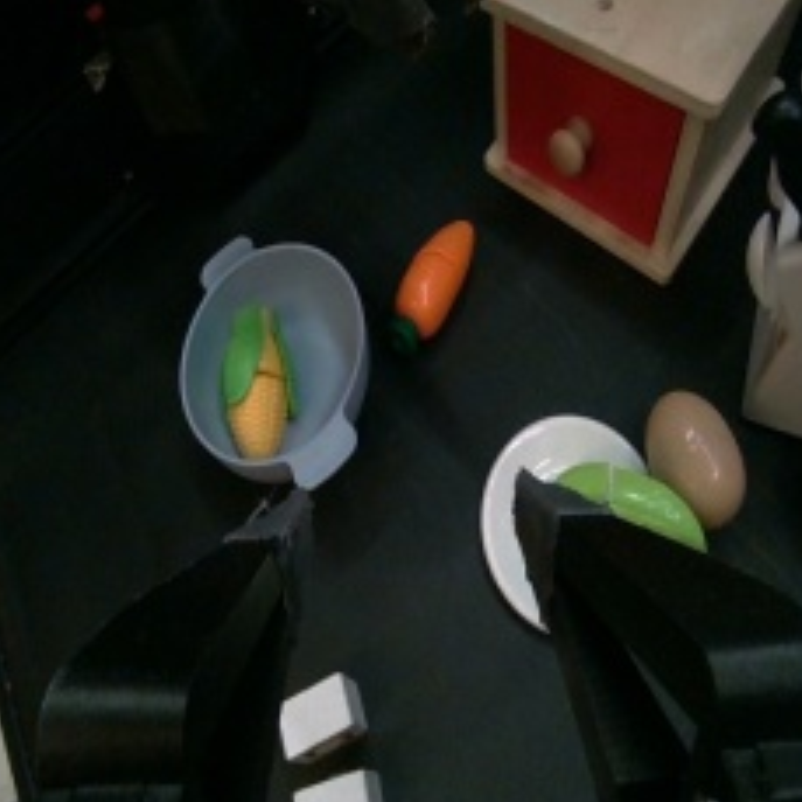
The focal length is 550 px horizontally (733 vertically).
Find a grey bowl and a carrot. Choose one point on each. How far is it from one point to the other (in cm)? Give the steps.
Grey bowl: at (327, 348), depth ≈ 43.6 cm
Carrot: at (439, 274), depth ≈ 42.5 cm
Offset in the image plane ≈ 9.7 cm
Depth offset = 43.6 - 42.5 = 1.1 cm
Total distance = √(offset in the image plane² + depth offset²) = √(9.7² + 1.1²) = 9.8 cm
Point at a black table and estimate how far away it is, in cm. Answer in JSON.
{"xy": [148, 383], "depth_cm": 48.3}
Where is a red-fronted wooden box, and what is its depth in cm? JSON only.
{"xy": [614, 131], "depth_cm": 37.8}
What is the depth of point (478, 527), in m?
0.372
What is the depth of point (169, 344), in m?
0.494
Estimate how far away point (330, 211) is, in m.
0.515
